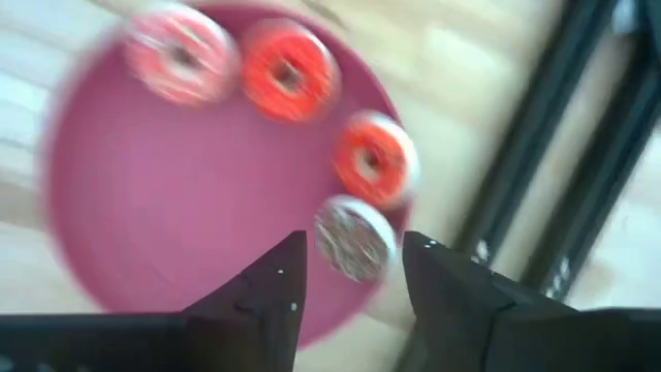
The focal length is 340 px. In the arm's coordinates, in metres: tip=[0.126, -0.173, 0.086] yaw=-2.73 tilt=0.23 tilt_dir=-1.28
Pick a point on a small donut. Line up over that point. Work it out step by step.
Small donut: at (354, 234)
Going straight down, the gripper lands at: (344, 208)
Offset right in the picture ≈ 0.005 m
Offset up in the picture ≈ -0.013 m
Picture right, in the arm's axes = (cos(yaw), sin(yaw)) = (cos(-2.73), sin(-2.73)) = (-0.916, -0.400)
Picture up, in the arm's axes = (-sin(yaw), cos(yaw)) = (0.400, -0.916)
Move = offset right * picture right + offset up * picture up = 0.005 * (-0.916, -0.400) + (-0.013) * (0.400, -0.916) = (-0.010, 0.010) m
New position = tip + move = (0.126, -0.173) + (-0.010, 0.010) = (0.116, -0.163) m
Length of the move = sqrt((-0.010)^2 + 0.010^2) = 0.014 m
Lined up before the move (within 0.02 m)? 0.014 < 0.02, so yes
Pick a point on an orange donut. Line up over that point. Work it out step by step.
Orange donut: at (290, 67)
Going straight down, the gripper lands at: (344, 208)
Offset right in the picture ≈ -0.027 m
Offset up in the picture ≈ 0.072 m
Picture right, in the arm's axes = (cos(yaw), sin(yaw)) = (cos(-2.73), sin(-2.73)) = (-0.916, -0.400)
Picture up, in the arm's axes = (-sin(yaw), cos(yaw)) = (0.400, -0.916)
Move = offset right * picture right + offset up * picture up = -0.027 * (-0.916, -0.400) + 0.072 * (0.400, -0.916) = (0.054, -0.055) m
New position = tip + move = (0.126, -0.173) + (0.054, -0.055) = (0.180, -0.228) m
Length of the move = sqrt(0.054^2 + (-0.055)^2) = 0.077 m
Lined up before the move (within 0.02 m)? 0.077 >= 0.02, so no
